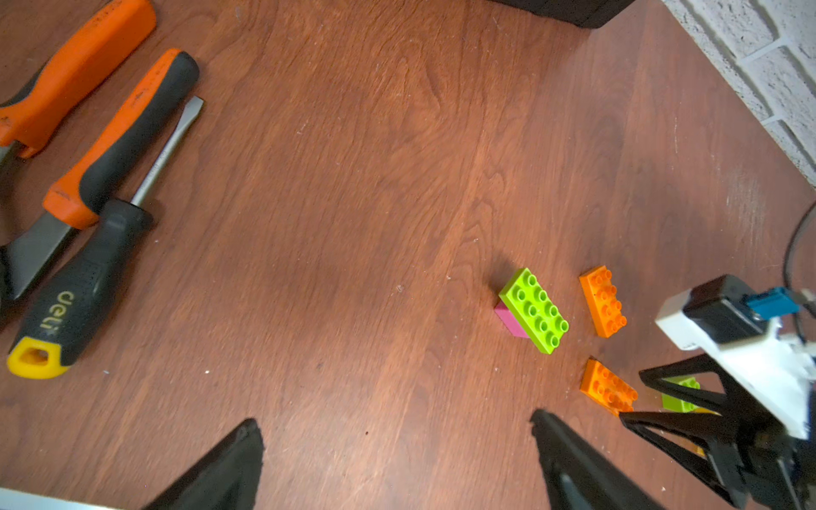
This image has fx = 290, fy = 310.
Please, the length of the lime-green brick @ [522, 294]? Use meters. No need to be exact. 0.07 m.
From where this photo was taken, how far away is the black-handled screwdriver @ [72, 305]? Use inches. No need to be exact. 5 in.
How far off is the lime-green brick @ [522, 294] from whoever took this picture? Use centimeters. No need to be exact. 23 cm.
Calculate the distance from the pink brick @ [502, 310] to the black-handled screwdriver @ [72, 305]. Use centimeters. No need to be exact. 27 cm.
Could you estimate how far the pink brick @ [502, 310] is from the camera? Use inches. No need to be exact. 10 in.
